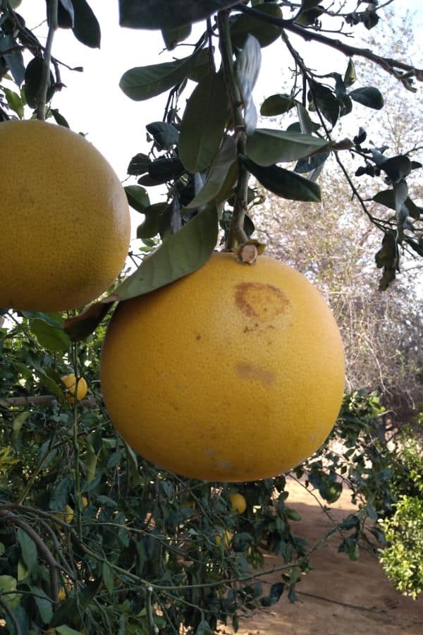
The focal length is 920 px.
[request] What is the Euclidean distance between the green leaf near column 174, row 256 and the unripe citrus fruit near column 225, row 372?
A: 1 inch
B: 3 inches
[reply] B
[request] Need depth of the thin stem near column 238, row 127 from the camera.
A: 22 inches
B: 40 inches
[reply] A
[request] Tell me the distance from the viewpoint to the green leaf near column 174, row 256.
A: 15 inches
B: 22 inches
C: 43 inches
D: 31 inches
[reply] B
[request] How far does the camera sit from pixel column 142, row 372?
A: 13 inches
B: 21 inches
C: 8 inches
[reply] B
[request] What depth would a depth sensor at the camera report for the unripe citrus fruit near column 225, row 372?
A: 39 inches
B: 21 inches
[reply] B
[request] Say the depth of pixel column 271, row 434.
A: 32 inches
B: 21 inches
[reply] B
